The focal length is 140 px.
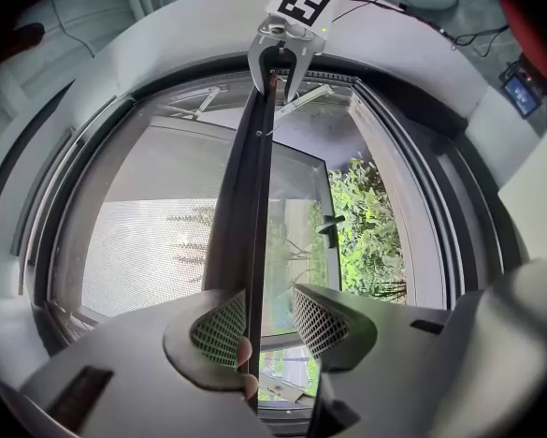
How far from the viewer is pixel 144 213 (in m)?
0.310

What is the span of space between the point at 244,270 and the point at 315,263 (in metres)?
0.410

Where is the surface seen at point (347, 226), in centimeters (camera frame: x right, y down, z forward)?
(33.0, 3.3, 59.3)

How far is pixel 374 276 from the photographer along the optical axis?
1.323 feet

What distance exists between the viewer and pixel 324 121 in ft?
1.659

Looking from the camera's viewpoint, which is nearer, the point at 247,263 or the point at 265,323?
the point at 247,263

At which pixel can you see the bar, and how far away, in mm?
(246,211), 120 mm

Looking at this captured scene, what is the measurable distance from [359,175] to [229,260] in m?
0.598

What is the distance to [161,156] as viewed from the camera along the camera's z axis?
0.382 m

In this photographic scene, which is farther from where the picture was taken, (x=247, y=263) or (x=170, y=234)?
(x=170, y=234)

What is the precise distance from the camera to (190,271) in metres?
0.315

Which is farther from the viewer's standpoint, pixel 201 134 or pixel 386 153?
pixel 201 134

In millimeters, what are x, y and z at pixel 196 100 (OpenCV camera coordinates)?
(-259, -397, 357)

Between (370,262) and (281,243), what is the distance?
32.3 cm

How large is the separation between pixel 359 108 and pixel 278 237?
49.0 cm

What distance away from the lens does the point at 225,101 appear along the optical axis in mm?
383

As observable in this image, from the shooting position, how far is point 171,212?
1.130 feet

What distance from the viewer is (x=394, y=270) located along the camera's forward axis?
324 millimetres
